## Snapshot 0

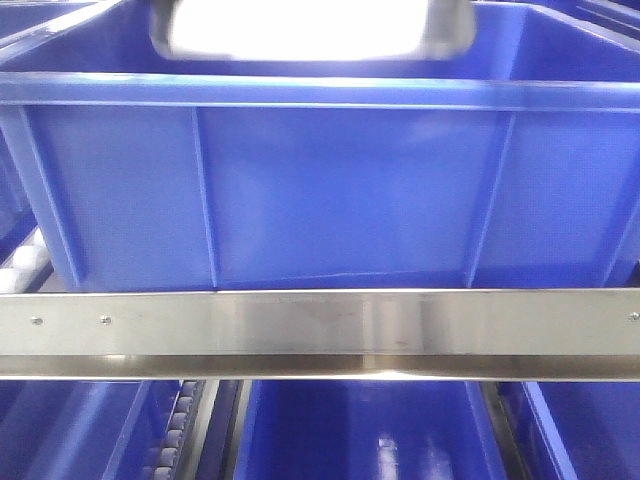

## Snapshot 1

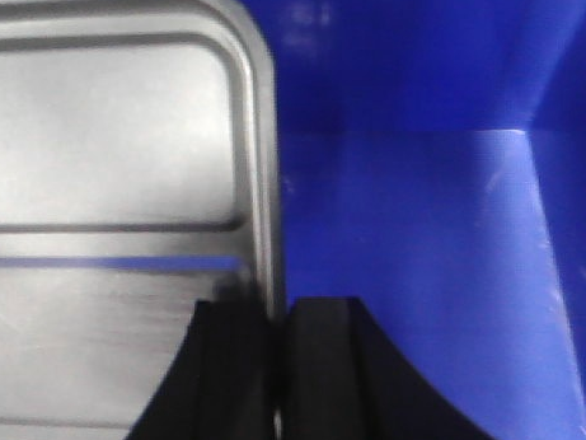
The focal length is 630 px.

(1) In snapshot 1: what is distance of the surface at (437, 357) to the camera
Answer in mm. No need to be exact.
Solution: 335 millimeters
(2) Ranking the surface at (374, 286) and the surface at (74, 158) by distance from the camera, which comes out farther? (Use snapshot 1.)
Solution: the surface at (374, 286)
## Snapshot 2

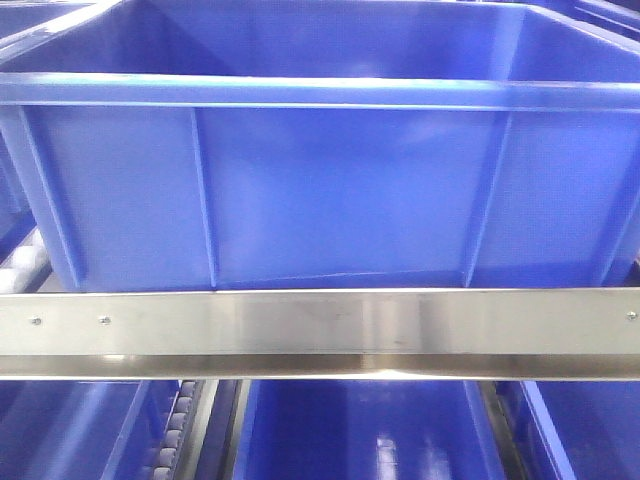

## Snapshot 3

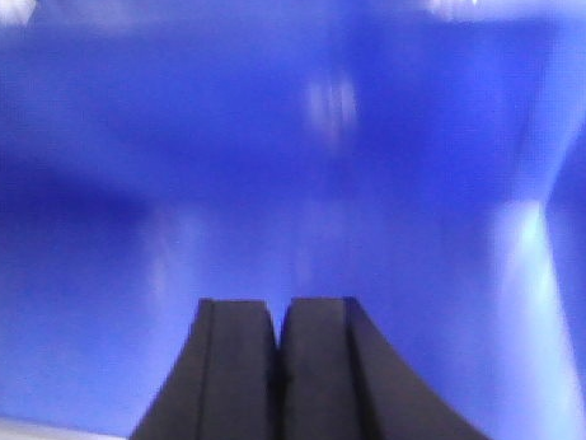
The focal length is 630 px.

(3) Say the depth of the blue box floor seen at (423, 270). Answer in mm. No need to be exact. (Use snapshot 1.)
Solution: 355 millimeters
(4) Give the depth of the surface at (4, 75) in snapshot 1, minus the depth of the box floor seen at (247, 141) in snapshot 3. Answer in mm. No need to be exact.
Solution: -256 millimeters
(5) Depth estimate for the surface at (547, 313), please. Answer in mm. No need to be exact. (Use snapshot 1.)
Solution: 343 millimeters
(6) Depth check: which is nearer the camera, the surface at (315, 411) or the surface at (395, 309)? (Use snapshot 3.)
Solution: the surface at (315, 411)
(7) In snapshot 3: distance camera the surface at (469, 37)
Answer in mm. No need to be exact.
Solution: 283 millimeters
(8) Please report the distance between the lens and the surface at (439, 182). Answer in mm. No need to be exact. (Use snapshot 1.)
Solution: 376 millimeters
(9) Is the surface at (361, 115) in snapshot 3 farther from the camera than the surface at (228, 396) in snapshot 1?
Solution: yep
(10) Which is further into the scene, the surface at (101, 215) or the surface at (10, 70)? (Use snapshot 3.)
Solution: the surface at (101, 215)
